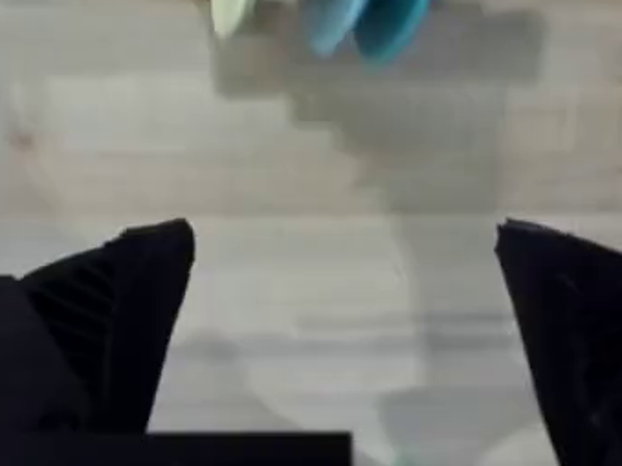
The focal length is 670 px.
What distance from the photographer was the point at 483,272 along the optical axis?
46.8 cm

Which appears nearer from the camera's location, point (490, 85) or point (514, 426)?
point (490, 85)

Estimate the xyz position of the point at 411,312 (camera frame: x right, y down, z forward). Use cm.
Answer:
(7.2, 5.7, 48.0)

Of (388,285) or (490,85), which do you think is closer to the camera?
(490,85)

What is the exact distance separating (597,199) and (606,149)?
0.118 feet

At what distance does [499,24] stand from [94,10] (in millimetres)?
235

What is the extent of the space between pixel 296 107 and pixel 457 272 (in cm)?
16.4

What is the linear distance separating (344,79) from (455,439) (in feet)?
1.00

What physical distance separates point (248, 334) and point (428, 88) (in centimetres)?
21.1

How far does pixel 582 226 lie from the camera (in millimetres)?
457

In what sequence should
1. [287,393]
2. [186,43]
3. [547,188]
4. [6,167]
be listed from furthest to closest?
[287,393]
[547,188]
[6,167]
[186,43]

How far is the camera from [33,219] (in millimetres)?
430

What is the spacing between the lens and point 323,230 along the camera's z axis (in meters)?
0.45

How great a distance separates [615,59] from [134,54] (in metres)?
0.29

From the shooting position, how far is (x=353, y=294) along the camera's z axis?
470 millimetres

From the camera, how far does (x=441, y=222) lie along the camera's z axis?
449 millimetres

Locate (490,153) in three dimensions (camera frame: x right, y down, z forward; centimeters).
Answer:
(11.7, -5.2, 42.8)

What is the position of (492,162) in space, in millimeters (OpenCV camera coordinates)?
(118, -46, 431)

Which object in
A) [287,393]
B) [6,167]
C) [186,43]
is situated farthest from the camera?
[287,393]

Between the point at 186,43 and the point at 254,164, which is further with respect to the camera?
the point at 254,164

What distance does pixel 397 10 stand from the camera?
0.29 meters

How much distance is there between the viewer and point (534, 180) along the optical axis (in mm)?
439

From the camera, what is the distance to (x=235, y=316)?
1.549ft
